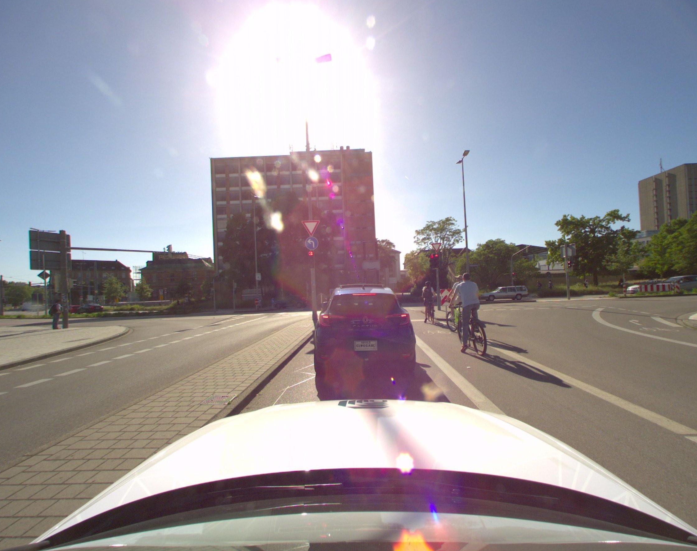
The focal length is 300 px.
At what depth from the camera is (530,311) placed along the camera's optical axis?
1481 cm

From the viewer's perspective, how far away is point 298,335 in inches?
358

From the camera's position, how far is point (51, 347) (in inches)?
407

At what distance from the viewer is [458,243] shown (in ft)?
221

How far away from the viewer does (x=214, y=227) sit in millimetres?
81041

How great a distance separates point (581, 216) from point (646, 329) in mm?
44171

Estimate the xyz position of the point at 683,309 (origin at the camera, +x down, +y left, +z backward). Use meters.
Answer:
(1.43, -14.41, -12.41)

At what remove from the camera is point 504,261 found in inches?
1589

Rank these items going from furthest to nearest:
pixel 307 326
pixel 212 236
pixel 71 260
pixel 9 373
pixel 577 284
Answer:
pixel 212 236 > pixel 577 284 > pixel 71 260 > pixel 307 326 > pixel 9 373

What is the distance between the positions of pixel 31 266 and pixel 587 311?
101ft

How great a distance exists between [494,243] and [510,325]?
120 feet

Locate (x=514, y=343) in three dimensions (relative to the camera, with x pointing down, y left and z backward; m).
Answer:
(1.74, -4.30, -7.57)

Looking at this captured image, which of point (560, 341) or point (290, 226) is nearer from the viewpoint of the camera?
point (560, 341)

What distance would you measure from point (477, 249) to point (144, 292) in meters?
60.0

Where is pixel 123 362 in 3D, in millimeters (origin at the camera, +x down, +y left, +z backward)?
(2020, 5286, -7209)

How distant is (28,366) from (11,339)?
9883 mm

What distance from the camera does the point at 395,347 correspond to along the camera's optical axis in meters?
4.90

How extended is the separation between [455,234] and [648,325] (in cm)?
6154

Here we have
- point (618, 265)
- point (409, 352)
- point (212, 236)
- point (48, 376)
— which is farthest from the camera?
point (212, 236)

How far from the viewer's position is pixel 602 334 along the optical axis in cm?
841

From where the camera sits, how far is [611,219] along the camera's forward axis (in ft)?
144

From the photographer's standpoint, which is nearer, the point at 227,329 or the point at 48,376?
the point at 48,376
